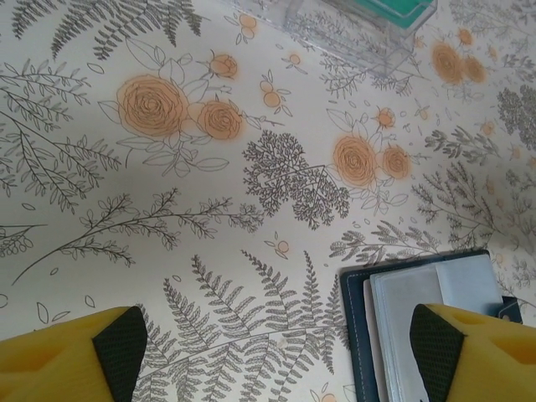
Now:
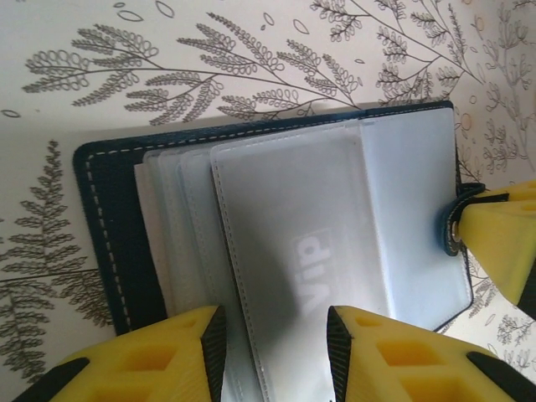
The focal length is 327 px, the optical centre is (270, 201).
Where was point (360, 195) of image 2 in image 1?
[446, 299]
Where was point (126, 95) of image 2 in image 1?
[356, 255]
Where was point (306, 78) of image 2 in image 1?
[416, 243]
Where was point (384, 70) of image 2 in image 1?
[451, 235]
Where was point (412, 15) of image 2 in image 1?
[462, 205]
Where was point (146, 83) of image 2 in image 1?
[361, 250]
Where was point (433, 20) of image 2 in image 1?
[473, 206]
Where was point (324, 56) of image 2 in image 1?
[423, 232]
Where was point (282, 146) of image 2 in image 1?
[413, 276]
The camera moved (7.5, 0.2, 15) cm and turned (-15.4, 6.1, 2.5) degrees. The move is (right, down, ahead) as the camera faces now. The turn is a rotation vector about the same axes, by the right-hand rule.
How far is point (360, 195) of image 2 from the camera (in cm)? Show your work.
Match in image 1: (446, 299)
Lens distortion: small
Corrected for the turn = (446, 299) rotated by (15.4, -6.1, -2.5) degrees = (400, 200)
Parallax in x = 400 − 360 = 40 px
Pixels from centre = 400 − 270 = 130 px
Depth = (focal length × move right − pixels from centre × move ahead) ÷ parallax = (327 × 7.5 − 130 × 15) ÷ 40 = (2452.5 − 1950) ÷ 40 = 502.5 ÷ 40 = 12.6 cm
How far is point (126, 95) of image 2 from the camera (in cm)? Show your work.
Match in image 1: (356, 255)
Lens distortion: small
Corrected for the turn = (356, 255) rotated by (15.4, -6.1, -2.5) degrees = (319, 163)
Parallax in x = 319 − 126 = 193 px
Pixels from centre = 319 − 270 = 49 px
Depth = (focal length × move right − pixels from centre × move ahead) ÷ parallax = (327 × 7.5 − 49 × 15) ÷ 193 = (2452.5 − 735) ÷ 193 = 1717.5 ÷ 193 = 8.9 cm
